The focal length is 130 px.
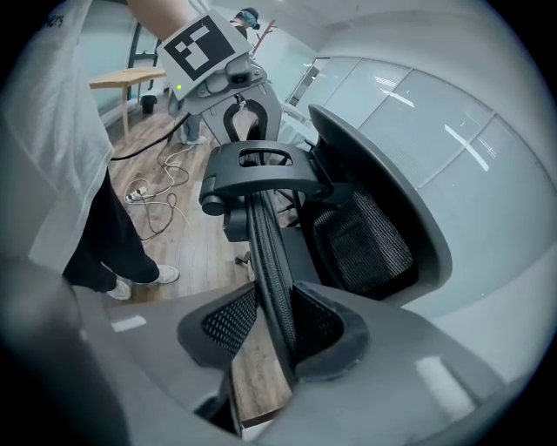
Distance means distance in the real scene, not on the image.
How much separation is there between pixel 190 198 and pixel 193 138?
1037mm

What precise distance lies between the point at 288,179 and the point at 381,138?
2041 mm

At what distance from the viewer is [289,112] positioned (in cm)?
276.1

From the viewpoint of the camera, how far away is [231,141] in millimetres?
154

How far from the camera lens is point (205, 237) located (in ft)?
3.485

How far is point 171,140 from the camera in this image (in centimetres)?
136.3

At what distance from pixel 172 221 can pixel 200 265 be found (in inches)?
17.97

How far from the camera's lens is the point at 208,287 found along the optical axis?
87.2cm

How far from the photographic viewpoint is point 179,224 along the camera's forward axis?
98.8 cm

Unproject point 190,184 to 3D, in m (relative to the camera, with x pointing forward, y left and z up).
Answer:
(1.233, 0.946, 0.395)

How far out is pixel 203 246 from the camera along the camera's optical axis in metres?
1.008

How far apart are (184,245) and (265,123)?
112.7cm

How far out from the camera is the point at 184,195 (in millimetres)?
1137

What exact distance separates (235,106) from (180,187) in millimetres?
1411

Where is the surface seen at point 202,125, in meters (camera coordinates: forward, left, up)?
(1.865, 1.363, 1.706)

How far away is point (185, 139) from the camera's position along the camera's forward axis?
56.91 inches

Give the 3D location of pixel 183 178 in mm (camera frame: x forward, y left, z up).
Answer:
(1219, 1039, 469)
